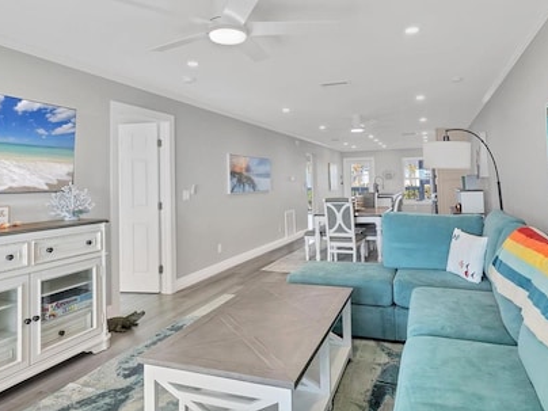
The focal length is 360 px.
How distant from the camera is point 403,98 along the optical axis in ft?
15.5

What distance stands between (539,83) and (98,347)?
3948mm

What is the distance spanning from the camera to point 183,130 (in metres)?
4.58

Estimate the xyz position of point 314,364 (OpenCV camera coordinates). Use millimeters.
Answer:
(263, 1020, 2357)

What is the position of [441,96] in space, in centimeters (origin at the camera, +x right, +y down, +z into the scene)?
(225, -146, 469)

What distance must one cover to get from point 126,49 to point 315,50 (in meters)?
1.55

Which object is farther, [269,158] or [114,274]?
[269,158]

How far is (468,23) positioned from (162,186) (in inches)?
137

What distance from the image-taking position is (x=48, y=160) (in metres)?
2.98

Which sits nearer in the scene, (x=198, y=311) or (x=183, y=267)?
(x=198, y=311)

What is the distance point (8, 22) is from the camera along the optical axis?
2.43 meters

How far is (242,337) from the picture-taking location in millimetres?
1818

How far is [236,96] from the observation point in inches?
177

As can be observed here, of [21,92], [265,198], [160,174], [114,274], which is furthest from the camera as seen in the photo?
[265,198]

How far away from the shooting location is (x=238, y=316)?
2.10 meters

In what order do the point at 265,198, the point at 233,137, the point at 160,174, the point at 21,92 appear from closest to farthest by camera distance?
the point at 21,92, the point at 160,174, the point at 233,137, the point at 265,198

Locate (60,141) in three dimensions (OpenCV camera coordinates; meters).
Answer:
(-1.79, -0.54, 3.06)

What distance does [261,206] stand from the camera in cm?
664

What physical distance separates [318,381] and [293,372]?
0.78 metres

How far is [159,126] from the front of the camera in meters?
4.32

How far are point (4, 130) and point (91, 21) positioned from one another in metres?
1.05

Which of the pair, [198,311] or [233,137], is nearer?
[198,311]

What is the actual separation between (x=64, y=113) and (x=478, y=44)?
354cm
